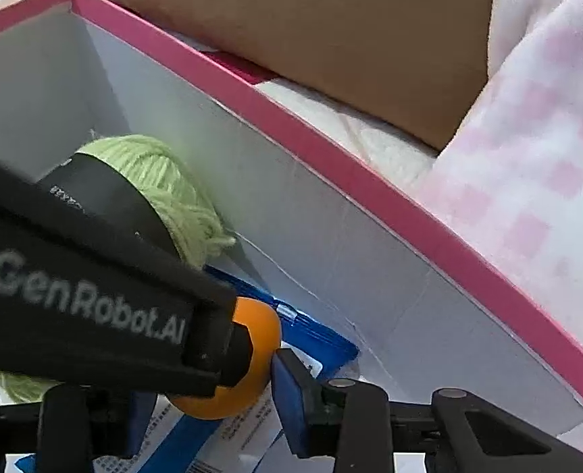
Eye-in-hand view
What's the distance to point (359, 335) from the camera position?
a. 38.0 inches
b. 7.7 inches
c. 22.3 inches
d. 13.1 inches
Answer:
b. 7.7 inches
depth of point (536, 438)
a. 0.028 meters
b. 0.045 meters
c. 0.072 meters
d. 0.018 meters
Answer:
c. 0.072 meters
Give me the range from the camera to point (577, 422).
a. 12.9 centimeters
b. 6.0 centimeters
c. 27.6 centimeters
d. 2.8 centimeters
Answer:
a. 12.9 centimeters
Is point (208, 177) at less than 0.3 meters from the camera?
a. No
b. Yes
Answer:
b. Yes
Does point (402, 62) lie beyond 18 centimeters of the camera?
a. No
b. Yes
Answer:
b. Yes
